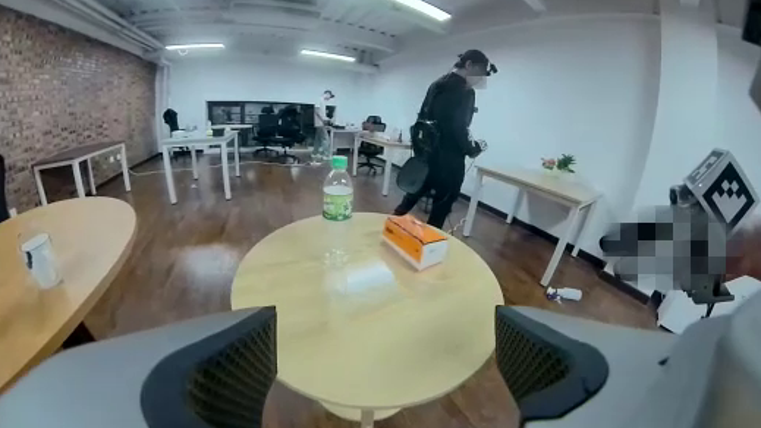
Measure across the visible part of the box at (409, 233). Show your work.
True size ≈ 16.4 cm
Endpoints: (391, 217), (440, 261)
Size in pixels = √((440 - 391)² + (261 - 217)²) = 66 px
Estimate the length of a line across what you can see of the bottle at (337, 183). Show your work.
True size ≈ 12.6 cm
Endpoints: (337, 156), (337, 220)
Size in pixels = 220 - 156 = 64 px
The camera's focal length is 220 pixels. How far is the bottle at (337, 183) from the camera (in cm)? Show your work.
Distance = focal length · true size / size in pixels = 220 · 12.6 / 64 = 43.3 cm
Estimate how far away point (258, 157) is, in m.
4.685
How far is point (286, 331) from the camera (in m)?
0.302
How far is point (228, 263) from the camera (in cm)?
138.2
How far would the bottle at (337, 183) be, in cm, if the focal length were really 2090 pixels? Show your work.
Distance = focal length · true size / size in pixels = 2090 · 12.6 / 64 = 411.5 cm
